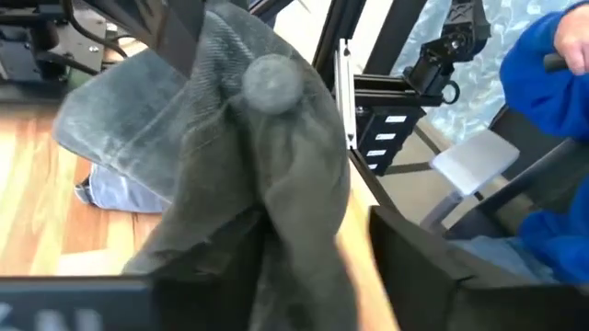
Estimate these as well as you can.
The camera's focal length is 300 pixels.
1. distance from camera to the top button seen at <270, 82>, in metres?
approximately 0.089 metres
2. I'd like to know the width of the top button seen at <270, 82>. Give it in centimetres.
approximately 1.9 centimetres
